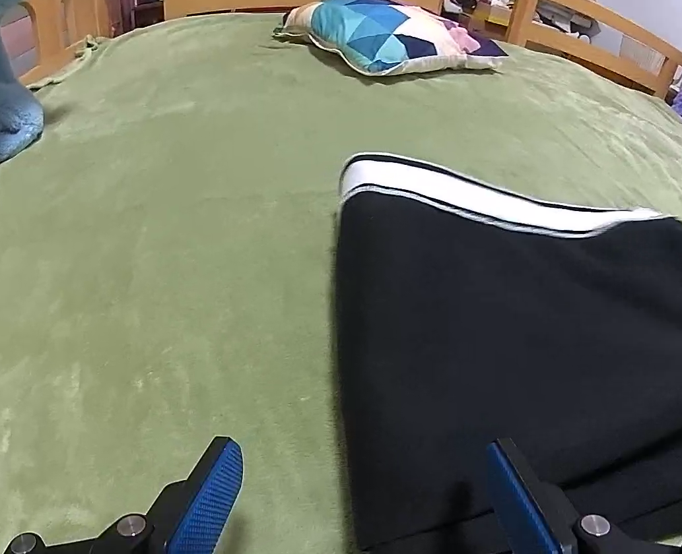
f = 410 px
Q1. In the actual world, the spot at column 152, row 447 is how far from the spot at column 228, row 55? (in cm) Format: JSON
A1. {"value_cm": 69.0}

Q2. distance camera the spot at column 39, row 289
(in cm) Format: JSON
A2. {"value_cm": 24.0}

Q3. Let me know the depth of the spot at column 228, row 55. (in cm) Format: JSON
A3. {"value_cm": 64.3}

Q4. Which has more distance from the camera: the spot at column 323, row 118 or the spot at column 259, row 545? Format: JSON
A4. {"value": "spot at column 323, row 118"}

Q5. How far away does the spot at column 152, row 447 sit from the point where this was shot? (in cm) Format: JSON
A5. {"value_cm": 17.1}

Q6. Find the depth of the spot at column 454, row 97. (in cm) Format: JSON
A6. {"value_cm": 55.1}

